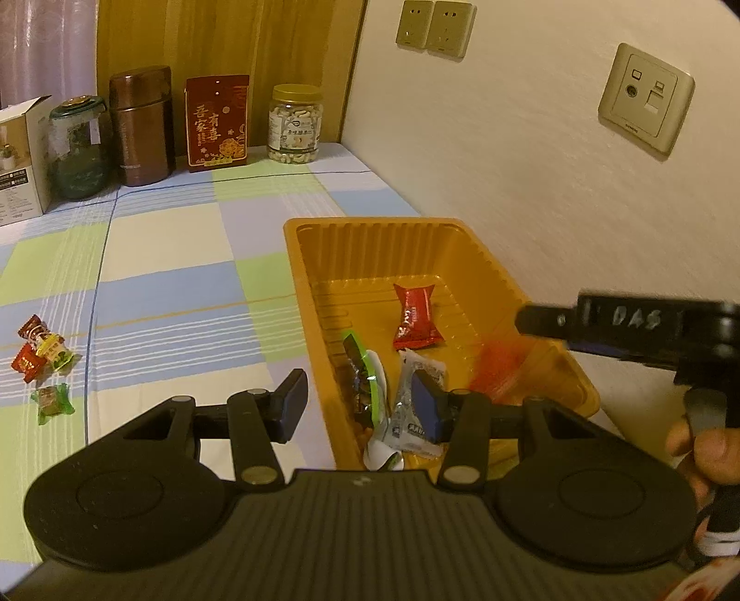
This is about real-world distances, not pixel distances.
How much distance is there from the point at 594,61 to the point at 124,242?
0.591 meters

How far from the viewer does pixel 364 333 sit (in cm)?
33.6

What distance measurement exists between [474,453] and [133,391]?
283 millimetres

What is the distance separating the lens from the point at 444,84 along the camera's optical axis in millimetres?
426

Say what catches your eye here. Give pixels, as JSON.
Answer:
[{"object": "grey pack", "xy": [410, 407]}]

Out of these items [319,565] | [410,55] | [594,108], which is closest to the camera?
[319,565]

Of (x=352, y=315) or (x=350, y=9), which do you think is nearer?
(x=352, y=315)

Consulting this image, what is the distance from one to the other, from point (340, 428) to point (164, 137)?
0.542 meters

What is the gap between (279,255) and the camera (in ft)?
1.330

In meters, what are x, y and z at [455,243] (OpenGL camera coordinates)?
(0.114, 0.058, -0.400)

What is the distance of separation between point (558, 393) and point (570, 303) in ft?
0.404

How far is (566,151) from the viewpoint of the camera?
0.297m

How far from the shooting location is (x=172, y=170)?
523mm

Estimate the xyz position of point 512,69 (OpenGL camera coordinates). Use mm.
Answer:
(181, 267, -322)

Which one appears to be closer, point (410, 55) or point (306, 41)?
point (410, 55)

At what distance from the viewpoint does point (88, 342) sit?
262mm

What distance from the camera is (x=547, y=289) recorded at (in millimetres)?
359

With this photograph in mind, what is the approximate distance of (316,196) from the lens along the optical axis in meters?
0.529
